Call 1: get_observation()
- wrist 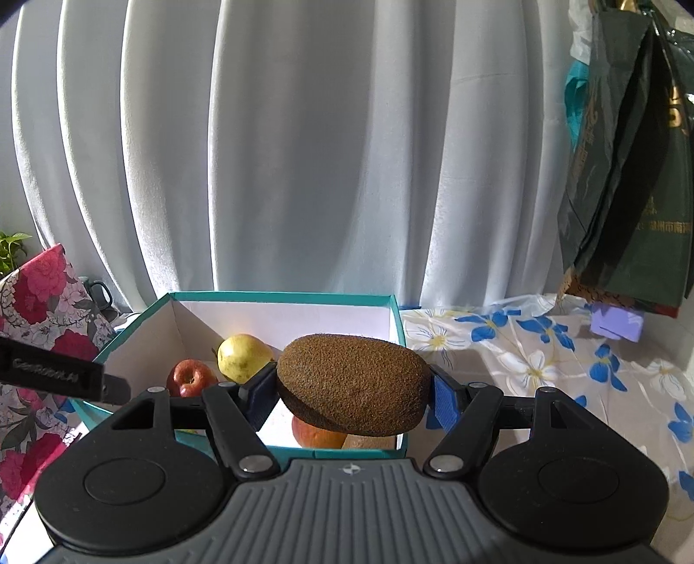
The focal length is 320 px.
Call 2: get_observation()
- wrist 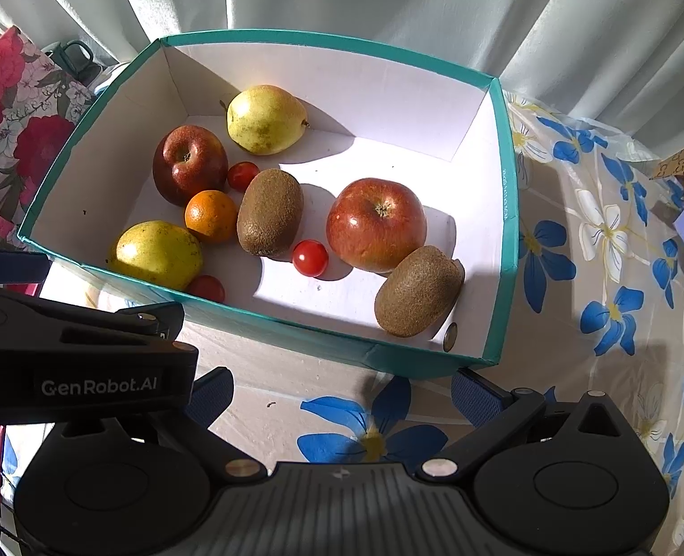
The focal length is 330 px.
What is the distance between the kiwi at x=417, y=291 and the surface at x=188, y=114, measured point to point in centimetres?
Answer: 29.7
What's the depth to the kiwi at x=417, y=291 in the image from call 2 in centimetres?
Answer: 20.1
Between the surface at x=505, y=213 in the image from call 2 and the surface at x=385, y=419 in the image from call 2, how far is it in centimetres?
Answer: 15.7
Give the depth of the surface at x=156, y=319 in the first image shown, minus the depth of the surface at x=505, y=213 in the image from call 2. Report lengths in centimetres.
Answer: 18.2
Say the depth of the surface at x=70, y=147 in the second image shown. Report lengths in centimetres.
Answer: 16.4
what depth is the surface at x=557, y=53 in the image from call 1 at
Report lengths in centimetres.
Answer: 31.8
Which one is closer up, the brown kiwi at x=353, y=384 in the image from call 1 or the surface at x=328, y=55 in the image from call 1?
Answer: brown kiwi at x=353, y=384 in the image from call 1
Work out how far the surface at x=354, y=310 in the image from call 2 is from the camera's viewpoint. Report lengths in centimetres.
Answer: 24.4
